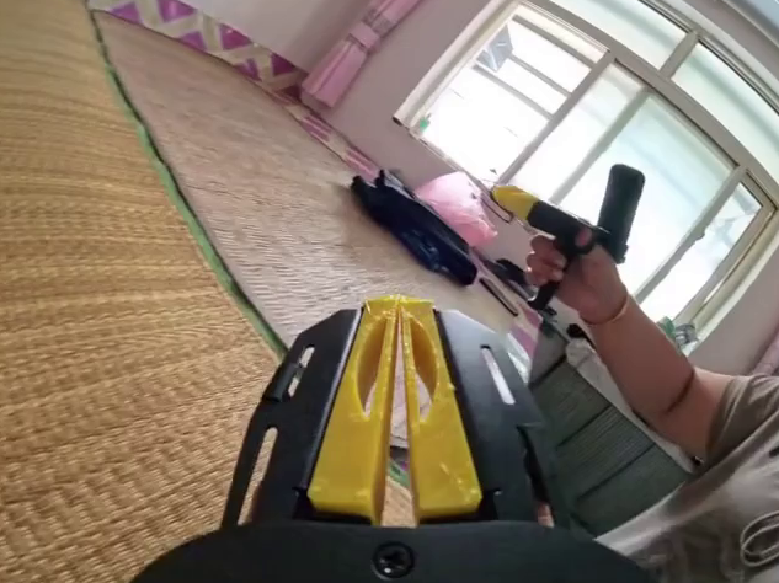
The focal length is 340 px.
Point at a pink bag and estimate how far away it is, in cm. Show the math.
Position in the image: (455, 196)
Edges: (433, 178), (495, 234)
Apparent span = √((495 - 433)² + (234 - 178)²) = 84 px
Physical span ≈ 43.1 cm
Depth = focal length × physical span / apparent span = 340 × 43.1 / 84 = 174.5 cm
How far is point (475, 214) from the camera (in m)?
1.699
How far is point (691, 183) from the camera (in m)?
1.881
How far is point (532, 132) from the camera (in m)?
2.256
